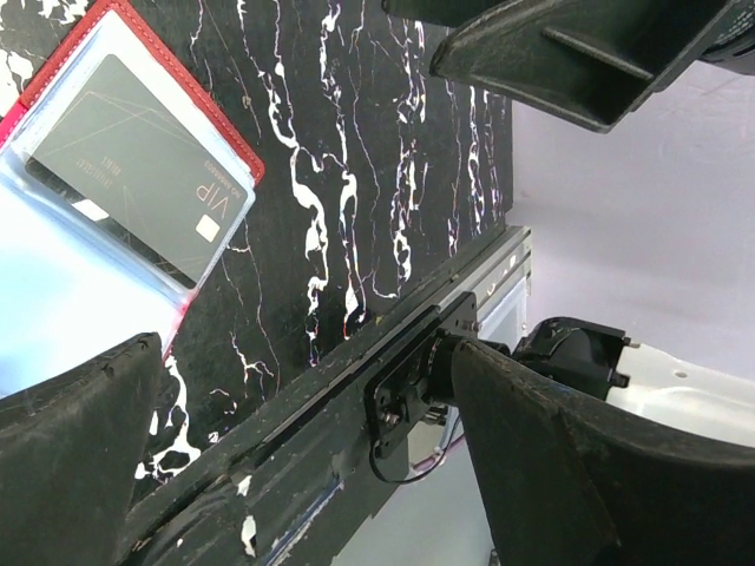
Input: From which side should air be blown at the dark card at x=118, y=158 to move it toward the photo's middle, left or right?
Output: left
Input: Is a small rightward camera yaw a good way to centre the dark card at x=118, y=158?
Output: no
